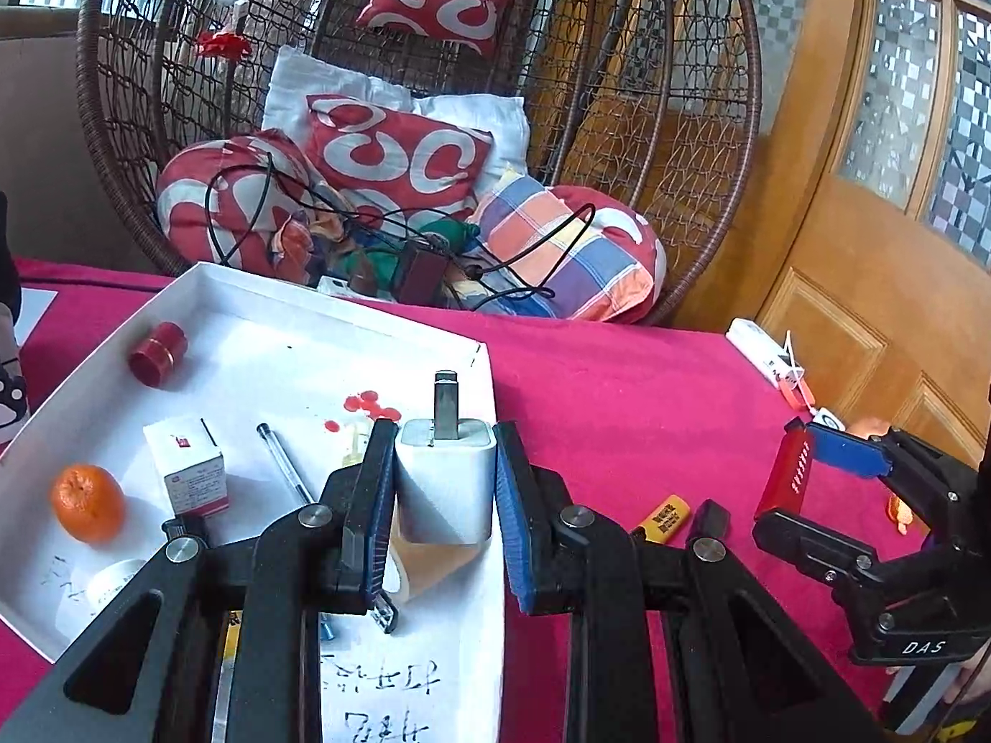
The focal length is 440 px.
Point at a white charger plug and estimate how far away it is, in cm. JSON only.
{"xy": [445, 482], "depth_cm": 10.4}
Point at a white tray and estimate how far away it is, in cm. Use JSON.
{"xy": [277, 353], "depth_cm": 32.7}
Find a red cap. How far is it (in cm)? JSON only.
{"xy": [154, 359], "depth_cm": 24.2}
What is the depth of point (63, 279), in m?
0.30
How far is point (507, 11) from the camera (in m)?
0.80
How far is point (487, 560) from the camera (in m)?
0.20
